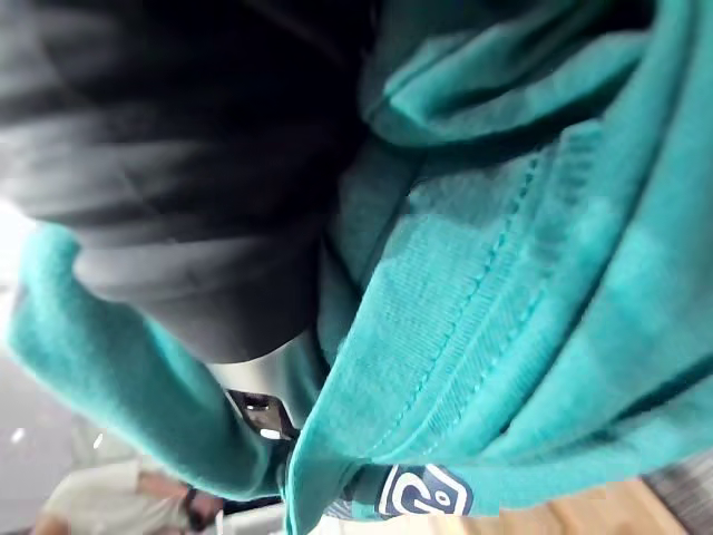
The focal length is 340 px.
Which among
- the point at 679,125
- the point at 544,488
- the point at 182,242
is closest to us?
the point at 679,125

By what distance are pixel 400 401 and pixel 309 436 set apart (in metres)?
0.027

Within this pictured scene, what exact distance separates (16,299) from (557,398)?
122mm

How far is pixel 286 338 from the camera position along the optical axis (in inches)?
3.04

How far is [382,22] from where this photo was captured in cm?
6.1

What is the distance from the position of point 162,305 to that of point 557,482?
11.0 centimetres

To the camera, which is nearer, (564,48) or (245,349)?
(564,48)

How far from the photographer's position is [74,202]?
0.060 metres

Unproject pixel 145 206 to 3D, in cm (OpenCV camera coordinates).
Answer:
(-3.7, -1.3, 6.1)

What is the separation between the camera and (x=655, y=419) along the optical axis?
0.071 meters

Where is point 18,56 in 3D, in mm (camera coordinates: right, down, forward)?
(-48, -32, 47)

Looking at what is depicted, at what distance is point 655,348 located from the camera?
0.188ft

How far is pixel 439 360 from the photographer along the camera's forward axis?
0.228 ft

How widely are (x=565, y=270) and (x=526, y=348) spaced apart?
0.72 inches

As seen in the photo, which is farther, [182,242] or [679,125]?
[182,242]

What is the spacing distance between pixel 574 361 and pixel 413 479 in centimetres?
7.4

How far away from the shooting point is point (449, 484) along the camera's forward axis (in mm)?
109

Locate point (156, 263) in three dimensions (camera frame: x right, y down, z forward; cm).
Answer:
(-3.8, -0.3, 6.7)

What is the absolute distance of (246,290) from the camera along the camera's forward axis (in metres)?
0.070

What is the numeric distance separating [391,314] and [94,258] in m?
0.063

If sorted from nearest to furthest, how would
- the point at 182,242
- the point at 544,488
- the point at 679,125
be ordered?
the point at 679,125, the point at 182,242, the point at 544,488

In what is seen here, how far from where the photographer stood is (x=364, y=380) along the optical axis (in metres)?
0.072

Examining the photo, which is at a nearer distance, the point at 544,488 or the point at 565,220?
the point at 565,220
